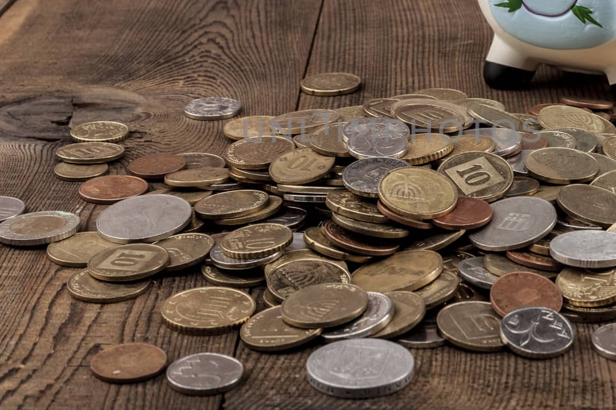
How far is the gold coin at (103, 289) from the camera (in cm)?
52.5
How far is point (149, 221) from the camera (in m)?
0.559
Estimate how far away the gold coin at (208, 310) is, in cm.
51.4
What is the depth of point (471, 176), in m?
0.566
